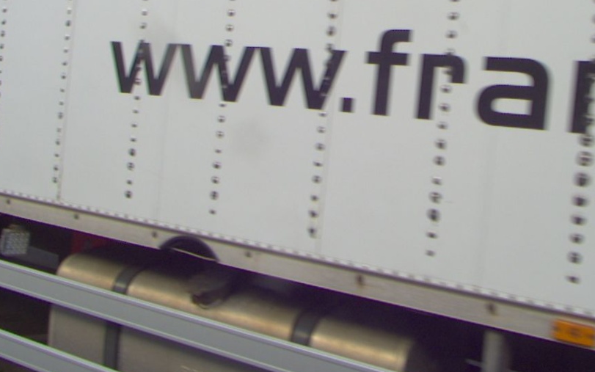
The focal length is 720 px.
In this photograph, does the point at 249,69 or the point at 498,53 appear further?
the point at 249,69

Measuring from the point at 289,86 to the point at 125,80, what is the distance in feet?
2.53

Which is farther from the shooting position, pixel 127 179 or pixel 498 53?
pixel 127 179

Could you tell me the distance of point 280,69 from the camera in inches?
92.1

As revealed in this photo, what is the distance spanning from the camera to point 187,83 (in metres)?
2.53

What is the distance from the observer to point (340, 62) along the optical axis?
219 cm

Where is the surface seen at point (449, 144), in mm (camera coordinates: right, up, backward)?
(432, 114, -2029)

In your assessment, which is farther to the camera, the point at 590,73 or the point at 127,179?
the point at 127,179

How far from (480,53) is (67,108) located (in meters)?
1.65

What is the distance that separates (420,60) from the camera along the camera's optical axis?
2093 millimetres

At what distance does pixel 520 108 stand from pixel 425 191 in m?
0.35

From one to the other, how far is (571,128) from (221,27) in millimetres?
1212

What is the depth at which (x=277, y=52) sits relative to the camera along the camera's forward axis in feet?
7.66

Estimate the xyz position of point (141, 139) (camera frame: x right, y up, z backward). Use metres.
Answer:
(-0.56, 0.17, -2.66)

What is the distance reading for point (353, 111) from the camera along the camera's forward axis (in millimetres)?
2226

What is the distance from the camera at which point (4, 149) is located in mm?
3066

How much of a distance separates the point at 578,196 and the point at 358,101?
699mm

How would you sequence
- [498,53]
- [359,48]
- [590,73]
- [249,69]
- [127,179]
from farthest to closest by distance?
[127,179] > [249,69] > [359,48] > [498,53] > [590,73]

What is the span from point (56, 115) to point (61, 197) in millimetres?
308

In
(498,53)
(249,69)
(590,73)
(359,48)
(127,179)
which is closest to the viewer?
(590,73)

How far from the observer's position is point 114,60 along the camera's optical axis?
2.75 metres

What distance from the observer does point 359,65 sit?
220 cm

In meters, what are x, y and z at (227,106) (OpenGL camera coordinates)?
(-0.23, 0.26, -2.45)
